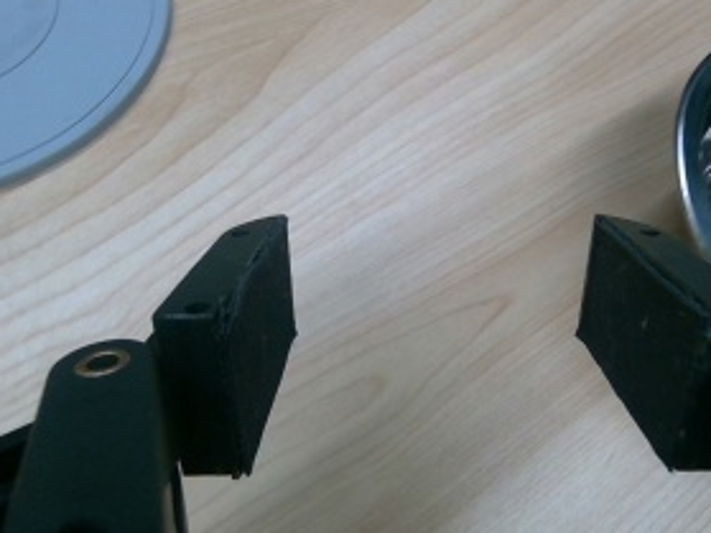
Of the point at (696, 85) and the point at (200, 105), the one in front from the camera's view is the point at (696, 85).
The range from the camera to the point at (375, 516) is 152 mm.
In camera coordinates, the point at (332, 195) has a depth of 193 mm.
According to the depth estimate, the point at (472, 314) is 176 mm from the camera.
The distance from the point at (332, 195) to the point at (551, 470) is 113 mm.
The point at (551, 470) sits 156 mm from the camera.
